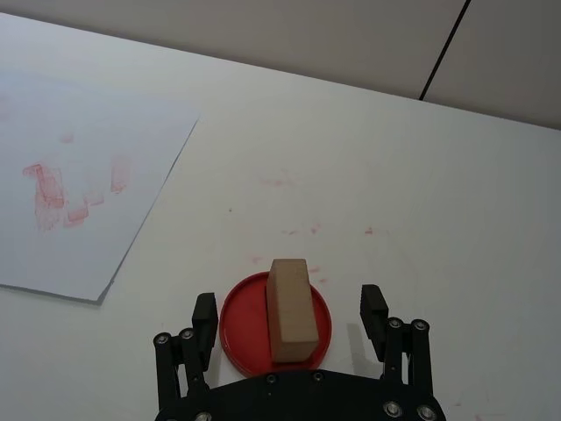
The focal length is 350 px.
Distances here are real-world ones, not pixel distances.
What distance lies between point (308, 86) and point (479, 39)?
201 mm

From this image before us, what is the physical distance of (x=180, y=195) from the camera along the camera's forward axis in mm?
272

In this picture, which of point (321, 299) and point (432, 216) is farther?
point (432, 216)

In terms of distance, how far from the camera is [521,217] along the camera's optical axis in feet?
1.029

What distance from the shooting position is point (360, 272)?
255 millimetres

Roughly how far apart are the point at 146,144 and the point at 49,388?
0.191 metres

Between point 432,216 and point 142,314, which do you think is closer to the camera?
point 142,314

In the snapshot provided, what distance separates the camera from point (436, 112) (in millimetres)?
396

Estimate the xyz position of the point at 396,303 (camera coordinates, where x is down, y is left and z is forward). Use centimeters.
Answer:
(6.6, -8.1, 24.4)

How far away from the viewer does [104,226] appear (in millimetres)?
245

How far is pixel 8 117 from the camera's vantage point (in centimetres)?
28.7

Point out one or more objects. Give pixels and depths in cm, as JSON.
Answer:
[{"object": "stamp", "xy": [289, 309], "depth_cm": 18.4}, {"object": "red round dish", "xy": [238, 326], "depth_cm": 20.8}]

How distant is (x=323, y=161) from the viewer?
31.7 centimetres

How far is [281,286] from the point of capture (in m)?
0.192

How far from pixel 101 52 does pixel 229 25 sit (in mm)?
143

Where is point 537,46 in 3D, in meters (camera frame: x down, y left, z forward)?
(-0.185, -0.288, 0.384)

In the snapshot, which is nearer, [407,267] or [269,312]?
[269,312]

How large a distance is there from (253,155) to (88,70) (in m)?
0.197
